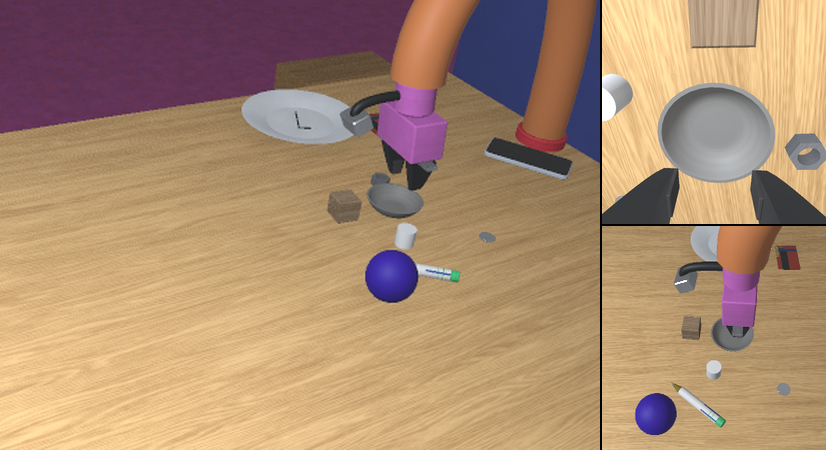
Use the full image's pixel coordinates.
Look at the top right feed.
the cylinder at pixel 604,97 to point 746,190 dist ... 5.9 in
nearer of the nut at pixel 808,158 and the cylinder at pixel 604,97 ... The cylinder
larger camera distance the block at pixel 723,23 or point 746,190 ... Point 746,190
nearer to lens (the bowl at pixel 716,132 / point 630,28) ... Point 630,28
